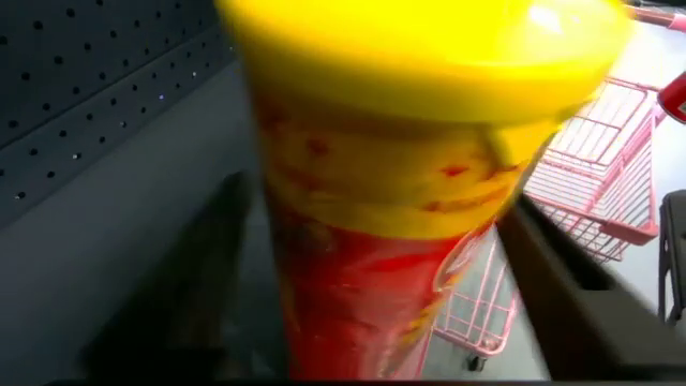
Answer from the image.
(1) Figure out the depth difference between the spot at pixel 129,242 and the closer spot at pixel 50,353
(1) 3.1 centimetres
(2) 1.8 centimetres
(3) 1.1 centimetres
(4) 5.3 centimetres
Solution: 4
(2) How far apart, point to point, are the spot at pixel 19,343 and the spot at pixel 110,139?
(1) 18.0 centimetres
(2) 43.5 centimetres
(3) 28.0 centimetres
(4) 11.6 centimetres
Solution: 1
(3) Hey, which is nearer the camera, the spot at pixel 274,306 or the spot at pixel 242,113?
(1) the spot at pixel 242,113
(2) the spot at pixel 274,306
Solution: 2
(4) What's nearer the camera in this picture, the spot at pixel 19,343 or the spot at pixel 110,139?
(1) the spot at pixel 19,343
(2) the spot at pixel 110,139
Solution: 1
